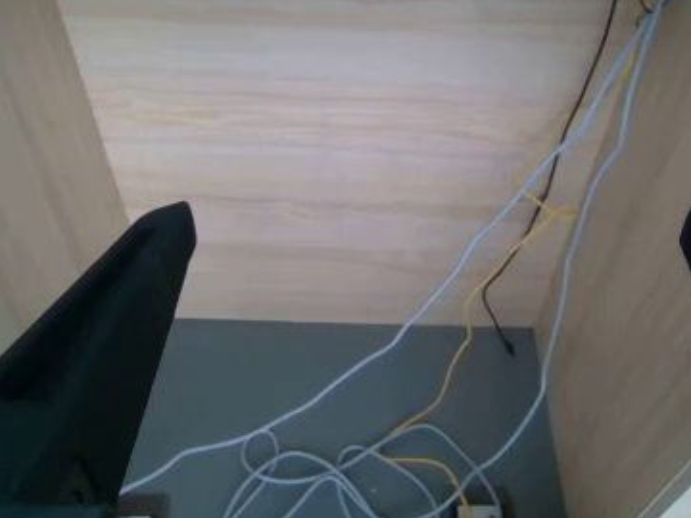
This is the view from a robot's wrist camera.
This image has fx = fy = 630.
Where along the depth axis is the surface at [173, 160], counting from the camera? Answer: From where the picture was taken, the surface at [173, 160] is about 98.5 cm away.
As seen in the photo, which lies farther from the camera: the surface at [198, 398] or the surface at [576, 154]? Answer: Of the surface at [198, 398] and the surface at [576, 154], the one farther from the camera is the surface at [198, 398].
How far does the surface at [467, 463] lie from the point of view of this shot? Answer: The distance between the lens and the surface at [467, 463] is 106.4 cm.
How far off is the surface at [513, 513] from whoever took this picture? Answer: The surface at [513, 513] has a depth from the camera of 102.0 cm.
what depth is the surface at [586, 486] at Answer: The camera depth at the surface at [586, 486] is 94.5 cm.
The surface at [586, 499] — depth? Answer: The camera is separated from the surface at [586, 499] by 94.4 cm.
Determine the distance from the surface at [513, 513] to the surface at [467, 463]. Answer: The estimated distance from the surface at [467, 463] to the surface at [513, 513] is 10.2 cm.
